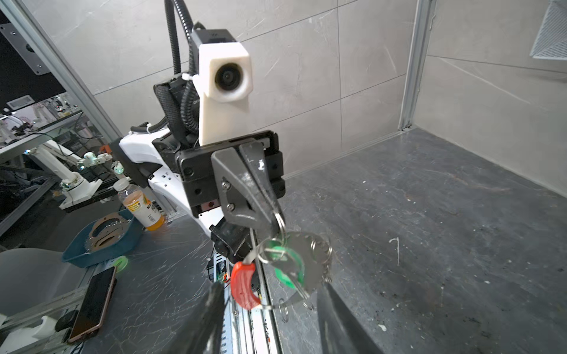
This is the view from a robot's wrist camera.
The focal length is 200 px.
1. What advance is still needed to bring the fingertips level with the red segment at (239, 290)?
~145 millimetres
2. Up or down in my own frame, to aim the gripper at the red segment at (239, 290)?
down
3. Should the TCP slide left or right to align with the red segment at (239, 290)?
left
